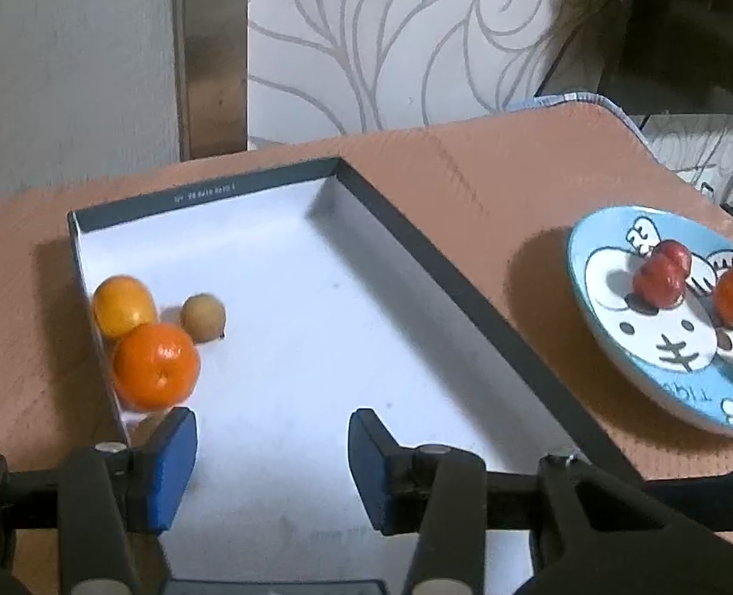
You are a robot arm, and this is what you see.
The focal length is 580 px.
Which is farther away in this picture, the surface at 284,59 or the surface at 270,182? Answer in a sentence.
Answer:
From the camera's viewpoint, the farther of the surface at 284,59 and the surface at 270,182 is the surface at 284,59.
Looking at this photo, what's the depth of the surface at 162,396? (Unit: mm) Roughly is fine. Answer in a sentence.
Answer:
The range from the camera to the surface at 162,396 is 232mm.
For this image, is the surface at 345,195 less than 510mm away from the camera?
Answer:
Yes.
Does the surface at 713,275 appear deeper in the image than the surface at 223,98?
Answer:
No.
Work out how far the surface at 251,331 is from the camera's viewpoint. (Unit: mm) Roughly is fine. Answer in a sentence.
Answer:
The distance between the camera and the surface at 251,331 comes out to 293mm.
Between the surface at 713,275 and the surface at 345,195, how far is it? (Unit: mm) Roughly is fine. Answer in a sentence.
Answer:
Between the surface at 345,195 and the surface at 713,275, the distance is 283mm.
